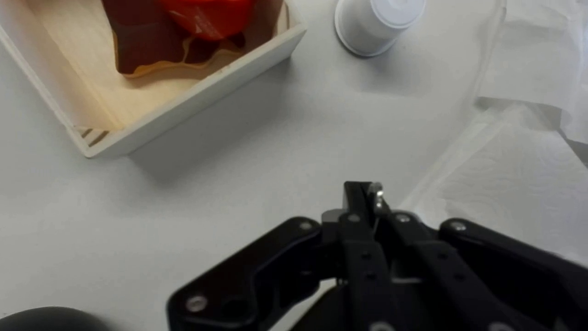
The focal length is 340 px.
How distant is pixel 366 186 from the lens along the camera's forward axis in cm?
16.3

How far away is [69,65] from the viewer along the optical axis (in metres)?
0.21

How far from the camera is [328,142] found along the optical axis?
248 mm

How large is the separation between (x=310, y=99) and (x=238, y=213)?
9.7cm

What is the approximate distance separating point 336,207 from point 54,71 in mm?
193

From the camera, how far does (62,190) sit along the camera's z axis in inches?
8.62

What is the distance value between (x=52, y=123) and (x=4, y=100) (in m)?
0.03

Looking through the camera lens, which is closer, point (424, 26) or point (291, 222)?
point (291, 222)

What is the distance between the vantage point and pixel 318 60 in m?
0.24

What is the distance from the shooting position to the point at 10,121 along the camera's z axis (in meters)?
0.21

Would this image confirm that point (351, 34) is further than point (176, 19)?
Yes

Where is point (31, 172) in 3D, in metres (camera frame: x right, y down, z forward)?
(-0.169, 0.004, 0.215)

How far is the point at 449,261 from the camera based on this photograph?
9.5 centimetres

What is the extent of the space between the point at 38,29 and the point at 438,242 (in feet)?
0.78

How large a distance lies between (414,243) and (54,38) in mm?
238

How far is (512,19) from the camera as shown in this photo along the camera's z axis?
9.97 inches

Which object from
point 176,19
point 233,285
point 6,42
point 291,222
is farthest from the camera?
point 176,19

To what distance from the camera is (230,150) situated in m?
0.24

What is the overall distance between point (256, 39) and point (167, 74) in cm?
6.2

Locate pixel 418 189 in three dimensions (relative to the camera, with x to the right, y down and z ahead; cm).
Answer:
(9.5, 1.8, 26.2)

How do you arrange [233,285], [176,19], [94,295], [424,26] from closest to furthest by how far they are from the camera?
[233,285]
[176,19]
[94,295]
[424,26]

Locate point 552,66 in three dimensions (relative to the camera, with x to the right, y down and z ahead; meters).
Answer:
(0.185, -0.073, 0.244)

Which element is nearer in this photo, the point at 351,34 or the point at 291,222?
the point at 291,222
